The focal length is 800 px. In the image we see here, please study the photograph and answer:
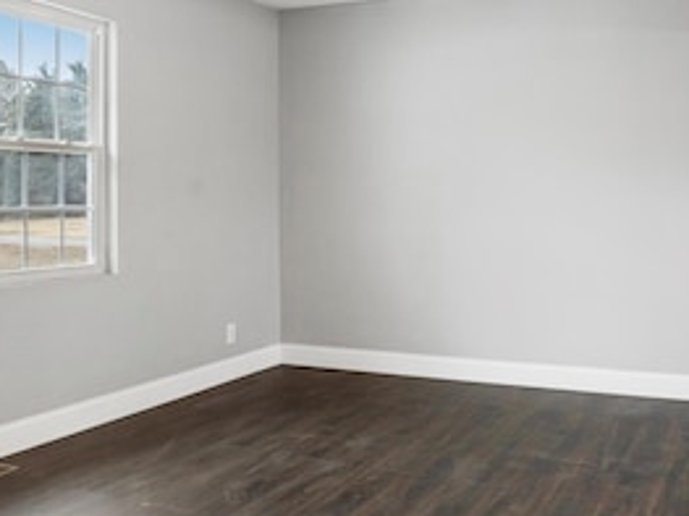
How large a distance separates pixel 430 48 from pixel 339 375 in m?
2.34

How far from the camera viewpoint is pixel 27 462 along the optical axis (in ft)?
13.1

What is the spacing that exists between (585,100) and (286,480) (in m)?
2.94

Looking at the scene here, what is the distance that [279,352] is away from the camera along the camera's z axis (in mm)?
6085

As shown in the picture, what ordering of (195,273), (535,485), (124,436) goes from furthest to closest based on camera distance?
(195,273) > (124,436) > (535,485)

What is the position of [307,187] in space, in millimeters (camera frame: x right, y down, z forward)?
(-249, -525, 5935)

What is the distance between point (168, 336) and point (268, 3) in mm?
2432

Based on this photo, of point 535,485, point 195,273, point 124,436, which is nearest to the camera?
point 535,485

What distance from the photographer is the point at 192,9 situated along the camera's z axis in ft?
16.9

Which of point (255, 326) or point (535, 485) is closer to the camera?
point (535, 485)

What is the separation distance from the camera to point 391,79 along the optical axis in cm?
556

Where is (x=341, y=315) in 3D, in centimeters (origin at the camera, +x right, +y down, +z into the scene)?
(0, 41, 586)

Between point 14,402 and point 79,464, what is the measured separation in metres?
0.50

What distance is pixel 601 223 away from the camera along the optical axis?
4.93 meters

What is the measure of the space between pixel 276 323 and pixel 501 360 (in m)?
1.73

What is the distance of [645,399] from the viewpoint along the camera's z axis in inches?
188

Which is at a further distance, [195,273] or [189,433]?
[195,273]

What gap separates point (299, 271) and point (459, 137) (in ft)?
5.12

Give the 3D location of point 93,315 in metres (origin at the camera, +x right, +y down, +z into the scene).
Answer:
(-1.34, 0.30, 4.55)

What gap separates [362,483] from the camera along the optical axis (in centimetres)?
359

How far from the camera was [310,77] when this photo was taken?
19.2 feet

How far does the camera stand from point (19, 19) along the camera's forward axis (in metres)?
4.20

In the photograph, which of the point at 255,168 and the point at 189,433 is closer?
the point at 189,433
